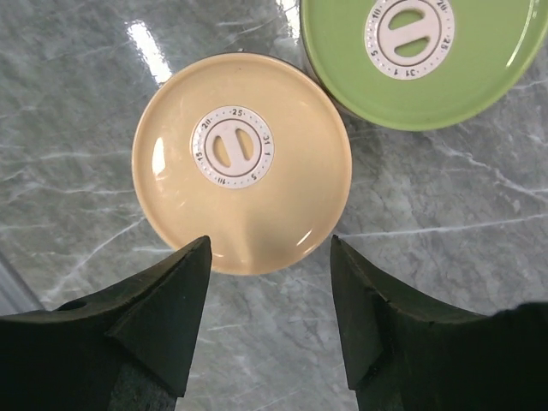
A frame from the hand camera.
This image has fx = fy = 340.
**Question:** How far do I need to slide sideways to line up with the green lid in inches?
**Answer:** 2.7 in right.

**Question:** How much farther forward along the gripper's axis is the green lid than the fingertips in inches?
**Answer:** About 3.0 in.

